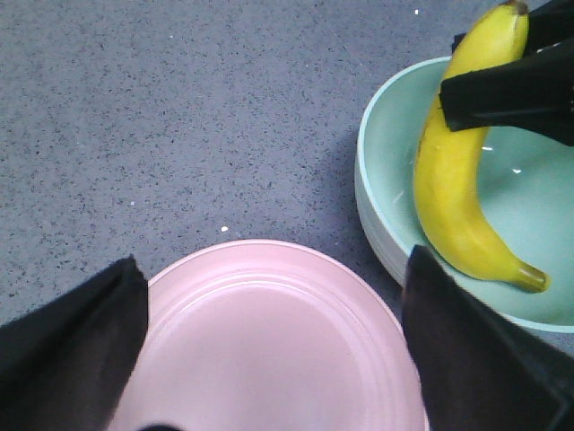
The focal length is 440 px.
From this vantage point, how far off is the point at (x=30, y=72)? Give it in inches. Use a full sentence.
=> In camera coordinates, the point at (x=30, y=72) has a depth of 15.2 inches.
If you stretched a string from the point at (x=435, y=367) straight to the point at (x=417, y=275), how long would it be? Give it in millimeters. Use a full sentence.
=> The distance of the point at (x=435, y=367) from the point at (x=417, y=275) is about 21 millimeters.
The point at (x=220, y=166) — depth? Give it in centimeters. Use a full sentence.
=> In camera coordinates, the point at (x=220, y=166) has a depth of 35.9 centimeters.
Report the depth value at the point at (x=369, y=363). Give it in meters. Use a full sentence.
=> The distance from the camera to the point at (x=369, y=363) is 0.283 meters.
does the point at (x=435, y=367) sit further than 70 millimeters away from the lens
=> Yes
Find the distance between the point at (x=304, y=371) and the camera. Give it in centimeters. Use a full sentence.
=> From where the picture was taken, the point at (x=304, y=371) is about 28.3 centimeters away.
